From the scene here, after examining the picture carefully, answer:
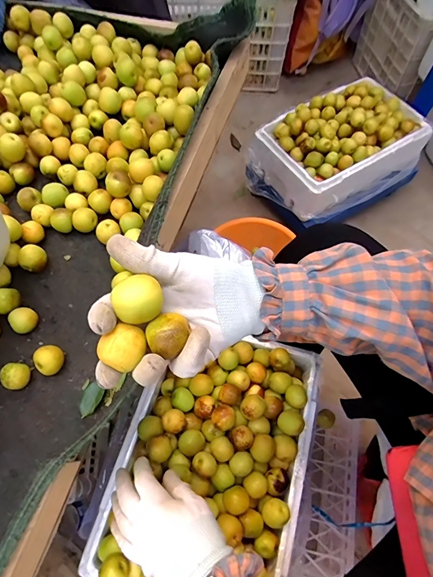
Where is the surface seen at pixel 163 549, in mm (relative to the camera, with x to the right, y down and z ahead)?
(-51, 252, 284)

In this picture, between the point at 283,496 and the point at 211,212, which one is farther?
the point at 211,212

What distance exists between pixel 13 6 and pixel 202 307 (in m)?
0.761

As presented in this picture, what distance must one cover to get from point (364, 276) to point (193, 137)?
33.2 cm

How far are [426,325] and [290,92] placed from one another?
135.0 cm

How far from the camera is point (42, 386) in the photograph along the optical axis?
376 mm

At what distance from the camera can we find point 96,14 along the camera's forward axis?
25.71 inches

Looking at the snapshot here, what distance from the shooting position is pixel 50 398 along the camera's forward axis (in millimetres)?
370

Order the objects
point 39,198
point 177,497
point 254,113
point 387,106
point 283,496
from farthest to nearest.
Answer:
point 254,113
point 387,106
point 39,198
point 283,496
point 177,497

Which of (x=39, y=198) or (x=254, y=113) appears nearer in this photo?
(x=39, y=198)

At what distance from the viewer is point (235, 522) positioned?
379 millimetres

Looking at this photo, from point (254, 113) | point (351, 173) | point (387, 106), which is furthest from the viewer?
point (254, 113)

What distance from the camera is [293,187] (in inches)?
34.14

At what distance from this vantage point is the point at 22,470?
33.0 cm

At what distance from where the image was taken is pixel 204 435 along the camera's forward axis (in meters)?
0.450

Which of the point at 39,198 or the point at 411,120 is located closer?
the point at 39,198

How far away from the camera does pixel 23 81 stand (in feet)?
1.835

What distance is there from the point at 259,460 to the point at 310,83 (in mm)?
1425

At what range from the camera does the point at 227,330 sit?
0.265 metres

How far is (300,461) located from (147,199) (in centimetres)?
42.9

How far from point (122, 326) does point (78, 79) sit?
0.531 m

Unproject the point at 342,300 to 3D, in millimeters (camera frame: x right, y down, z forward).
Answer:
(105, 12, 277)

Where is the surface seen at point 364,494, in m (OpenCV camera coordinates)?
(0.246, 0.347, 0.516)
